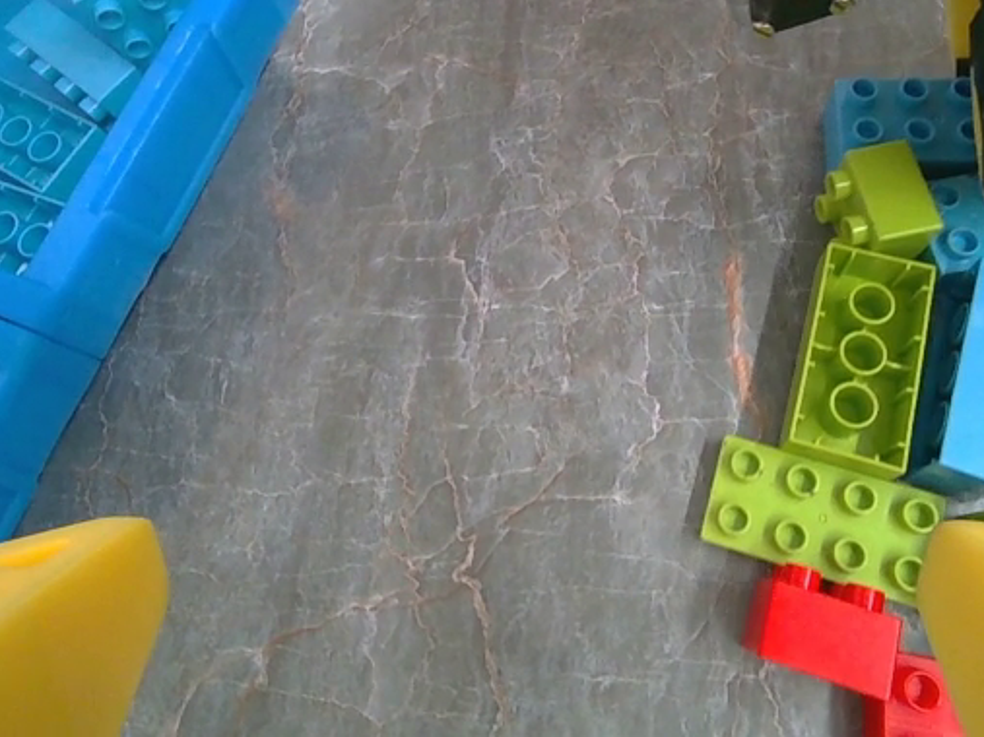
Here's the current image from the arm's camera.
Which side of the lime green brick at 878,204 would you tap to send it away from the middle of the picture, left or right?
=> left
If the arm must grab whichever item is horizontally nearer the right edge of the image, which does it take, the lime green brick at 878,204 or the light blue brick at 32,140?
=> the lime green brick
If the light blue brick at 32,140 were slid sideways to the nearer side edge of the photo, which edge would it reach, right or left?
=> left
